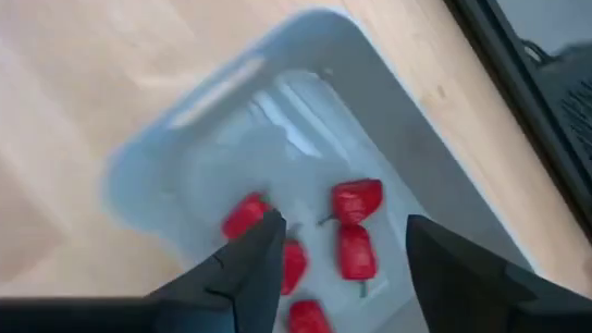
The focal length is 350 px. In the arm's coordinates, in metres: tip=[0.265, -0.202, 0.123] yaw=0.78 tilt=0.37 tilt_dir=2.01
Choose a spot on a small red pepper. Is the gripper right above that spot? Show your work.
Small red pepper: pixel (357, 195)
Spot straight below the gripper: (308, 192)
Offset right in the picture ≈ 0.031 m
Offset up in the picture ≈ -0.001 m
Picture right, in the arm's axes = (cos(yaw), sin(yaw)) = (cos(0.78), sin(0.78)) = (0.711, 0.703)
Picture up, in the arm's axes = (-sin(yaw), cos(yaw)) = (-0.703, 0.711)
Move = offset right × picture right + offset up × picture up = 0.031 × (0.711, 0.703) + (-0.001) × (-0.703, 0.711) = (0.023, 0.021) m
Target = tip + move = (0.265, -0.202) + (0.023, 0.021) = (0.288, -0.181) m
Length of the move = √(0.023² + 0.021²) = 0.031 m
Lined up (within 0.02 m)? 0.031 ≥ 0.02, so no
